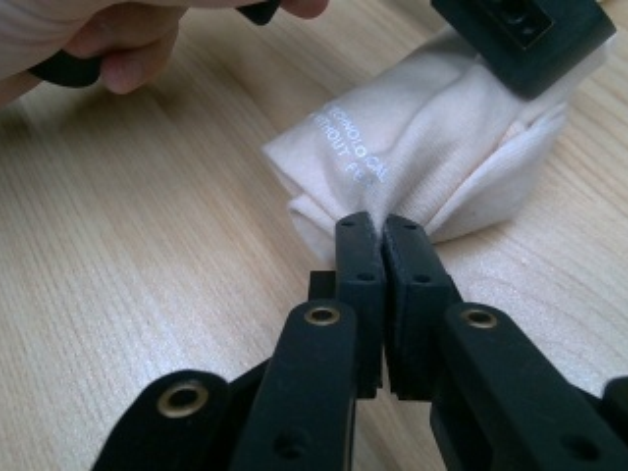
* **greater camera distance (the folded cream cloth at (426,148), point (212,230)):** point (212,230)
* **closer to camera (point (130,169) vs point (289,301)):** point (289,301)
* **point-to-point distance point (230,197)–the folded cream cloth at (426,148):** 67 mm
* **point (485,22) z-depth:** 95 mm
* **point (73,375) camera range:** 114 mm
* **point (289,301) / point (130,169) distance:** 73 mm
